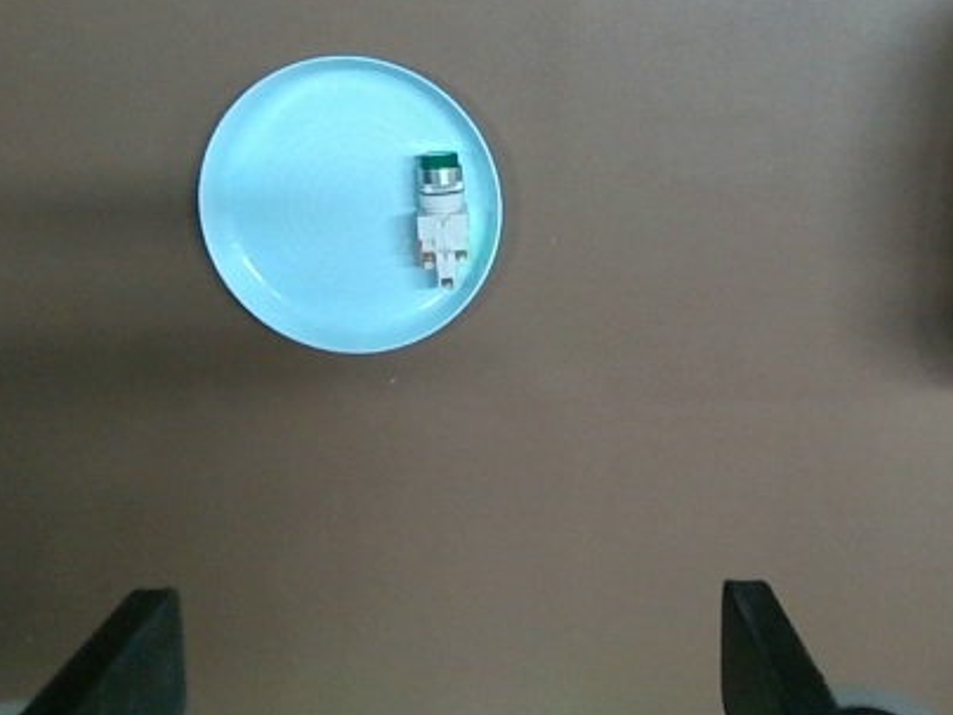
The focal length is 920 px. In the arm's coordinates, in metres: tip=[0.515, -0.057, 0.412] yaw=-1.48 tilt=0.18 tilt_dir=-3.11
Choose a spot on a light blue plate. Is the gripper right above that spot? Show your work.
Light blue plate: at (310, 161)
Spot straight below the gripper: (505, 179)
Offset right in the picture ≈ -0.120 m
Offset up in the picture ≈ 0.014 m
Picture right, in the arm's axes = (cos(yaw), sin(yaw)) = (cos(-1.48), sin(-1.48)) = (0.091, -0.996)
Picture up, in the arm's axes = (-sin(yaw), cos(yaw)) = (0.996, 0.091)
Move = offset right × picture right + offset up × picture up = -0.120 × (0.091, -0.996) + 0.014 × (0.996, 0.091) = (0.003, 0.121) m
New position = tip + move = (0.515, -0.057) + (0.003, 0.121) = (0.518, 0.064) m
Length of the move = √(0.003² + 0.121²) = 0.121 m
Lined up (within 0.02 m)? 0.121 ≥ 0.02, so no
